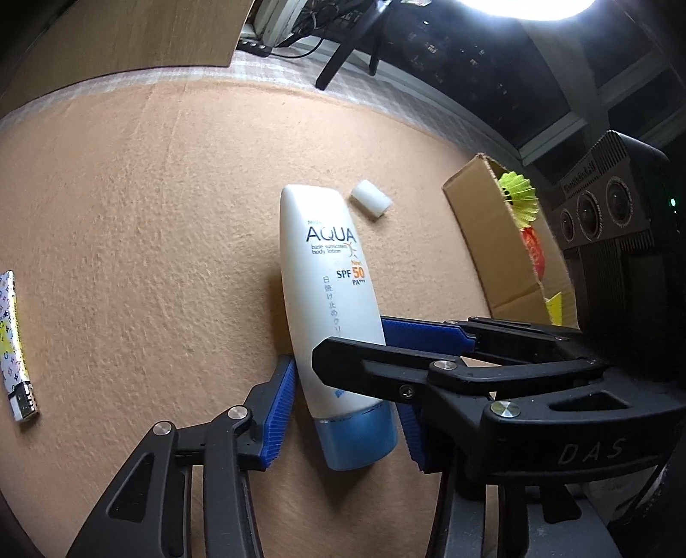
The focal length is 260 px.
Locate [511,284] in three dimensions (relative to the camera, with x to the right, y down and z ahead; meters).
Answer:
(0.166, -0.008, 0.227)

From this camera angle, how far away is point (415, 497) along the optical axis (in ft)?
0.47

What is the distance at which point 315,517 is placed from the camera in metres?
0.11

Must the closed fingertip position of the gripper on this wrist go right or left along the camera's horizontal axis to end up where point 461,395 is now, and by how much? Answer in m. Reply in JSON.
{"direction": "right", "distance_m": 0.033}

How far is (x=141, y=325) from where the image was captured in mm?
107

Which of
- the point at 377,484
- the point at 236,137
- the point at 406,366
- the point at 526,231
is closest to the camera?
the point at 406,366

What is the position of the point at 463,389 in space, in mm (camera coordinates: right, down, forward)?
(33, 27, 66)

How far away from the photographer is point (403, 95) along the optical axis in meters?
0.40

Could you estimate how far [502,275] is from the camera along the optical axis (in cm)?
23.6

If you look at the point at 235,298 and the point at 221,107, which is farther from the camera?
the point at 221,107

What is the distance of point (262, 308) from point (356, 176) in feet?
0.49

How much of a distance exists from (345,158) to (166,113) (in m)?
0.17

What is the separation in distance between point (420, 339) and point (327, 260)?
6.1 cm

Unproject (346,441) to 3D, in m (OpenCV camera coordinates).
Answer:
(0.001, 0.067, 0.106)

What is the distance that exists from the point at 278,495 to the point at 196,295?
0.12 m

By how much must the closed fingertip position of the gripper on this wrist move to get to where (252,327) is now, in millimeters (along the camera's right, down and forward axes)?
(-51, -16, 8)

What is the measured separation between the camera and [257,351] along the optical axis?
135 millimetres

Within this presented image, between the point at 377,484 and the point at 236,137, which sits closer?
the point at 377,484

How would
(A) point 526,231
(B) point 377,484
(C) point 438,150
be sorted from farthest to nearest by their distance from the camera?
1. (C) point 438,150
2. (A) point 526,231
3. (B) point 377,484

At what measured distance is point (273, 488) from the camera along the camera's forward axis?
0.362ft

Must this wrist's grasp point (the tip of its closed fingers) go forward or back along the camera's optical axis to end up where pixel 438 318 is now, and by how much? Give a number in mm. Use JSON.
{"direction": "forward", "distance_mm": 81}

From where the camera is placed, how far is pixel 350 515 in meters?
0.12

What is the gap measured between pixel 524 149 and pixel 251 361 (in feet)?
3.72

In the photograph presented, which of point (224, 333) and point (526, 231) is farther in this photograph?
point (526, 231)

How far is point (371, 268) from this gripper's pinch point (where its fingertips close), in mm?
85

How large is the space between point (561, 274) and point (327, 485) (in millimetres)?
409

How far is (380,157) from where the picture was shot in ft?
0.84
